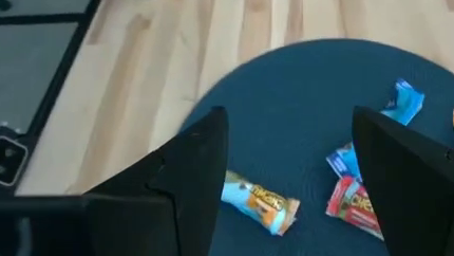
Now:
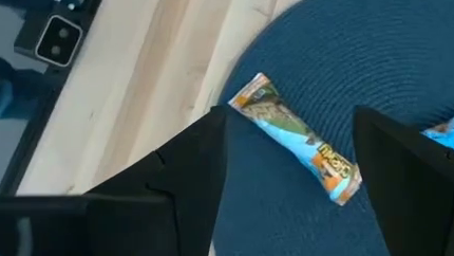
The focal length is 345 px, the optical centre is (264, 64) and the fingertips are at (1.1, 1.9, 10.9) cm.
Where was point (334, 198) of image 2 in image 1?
[275, 231]
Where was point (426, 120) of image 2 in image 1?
[336, 143]
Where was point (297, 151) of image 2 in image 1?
[231, 198]
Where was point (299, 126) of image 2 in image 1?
[230, 176]
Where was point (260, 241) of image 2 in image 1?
out of view
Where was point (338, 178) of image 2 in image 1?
[273, 212]
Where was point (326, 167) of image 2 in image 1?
[261, 204]
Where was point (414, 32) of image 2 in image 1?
[311, 82]
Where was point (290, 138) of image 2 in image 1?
[224, 186]
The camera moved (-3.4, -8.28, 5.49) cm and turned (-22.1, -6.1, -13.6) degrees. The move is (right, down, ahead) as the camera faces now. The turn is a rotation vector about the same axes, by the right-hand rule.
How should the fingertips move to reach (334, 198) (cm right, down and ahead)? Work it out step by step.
Match in image 1: (275, 231)
Lens distortion: small
With the camera's turn undone = (275, 231) rotated by (22.1, 6.1, 13.6) degrees = (288, 90)
Disparity in y = 90 - 198 = -108 px
Pixels from centre = 90 - 64 = 26 px
Depth = (focal length * move down - pixels from centre * move ahead) / disparity = (345 * (-8.28) - 26 * 5.49) / (-108) = (-2856.6 - 142.74) / (-108) = -2999.34 / (-108) = 27.8 cm
Right of the camera = (x - centre x) * depth / focal length = (334 - 264) * 27.8 / 345 = 5.6 cm
Down from the camera = (y - centre y) * depth / focal length = (198 - 64) * 27.8 / 345 = 10.8 cm
From the fingertips = (right, down, depth) - fingertips = (5.6, 10.8, 27.8) - (1.1, 1.9, 10.9) = (4.5, 8.9, 16.9) cm
If I closed now, would that point be between the fingertips? no
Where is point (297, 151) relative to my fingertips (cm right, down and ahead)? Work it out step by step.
Match in image 1: (231, 198)
Lens distortion: small
With the camera's turn undone = (231, 198) rotated by (22.1, 6.1, 13.6) degrees = (256, 53)
Disparity in y = 53 - 151 = -98 px
Pixels from centre = 53 - 64 = -11 px
Depth = (focal length * move down - pixels from centre * move ahead) / disparity = (345 * (-8.28) - (-11) * 5.49) / (-98) = (-2856.6 - (-60.39)) / (-98) = -2796.21 / (-98) = 28.5 cm
Right of the camera = (x - centre x) * depth / focal length = (297 - 264) * 28.5 / 345 = 2.7 cm
Down from the camera = (y - centre y) * depth / focal length = (151 - 64) * 28.5 / 345 = 7.2 cm
From the fingertips = (right, down, depth) - fingertips = (2.7, 7.2, 28.5) - (1.1, 1.9, 10.9) = (1.6, 5.3, 17.6) cm
If I closed now, would that point be between the fingertips? no
